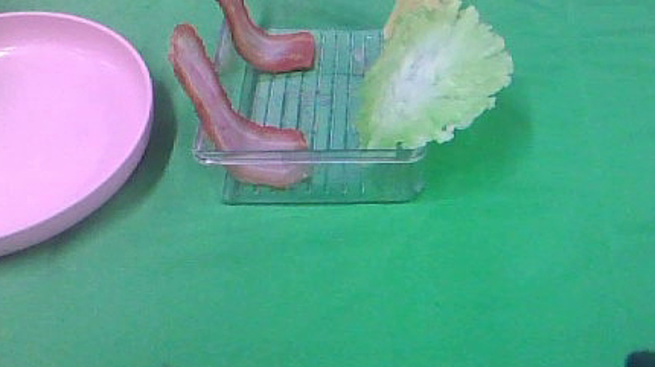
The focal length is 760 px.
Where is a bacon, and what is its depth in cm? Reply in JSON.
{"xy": [282, 52], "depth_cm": 53.5}
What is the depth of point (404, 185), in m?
0.456
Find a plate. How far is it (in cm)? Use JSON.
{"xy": [29, 105], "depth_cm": 50.7}
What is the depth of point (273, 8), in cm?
57.5
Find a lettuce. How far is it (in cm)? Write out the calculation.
Pixel: (442, 67)
Edges: (360, 139), (487, 25)
Size in pixels = √((487 - 360)² + (139 - 25)²) = 171 px
Real size ≈ 10.3 cm
Depth = focal length × real size / size in pixels = 760 × 10.3 / 171 = 45.8 cm
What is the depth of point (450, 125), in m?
0.421
